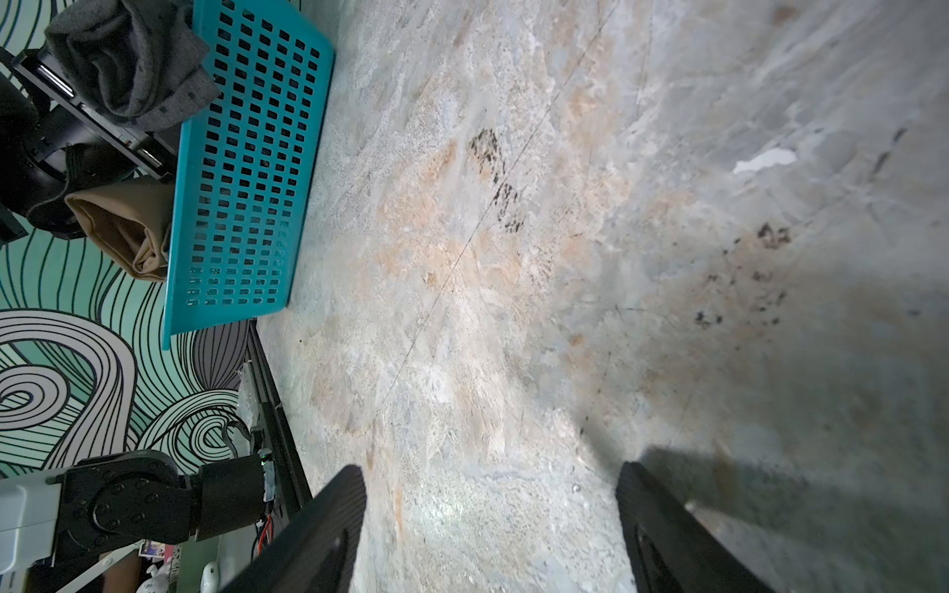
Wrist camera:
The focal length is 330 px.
What's the distance between the gripper's fingertips and the cloth @ x=126, y=48, in centimeters? Format: JSON -> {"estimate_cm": 36.2}
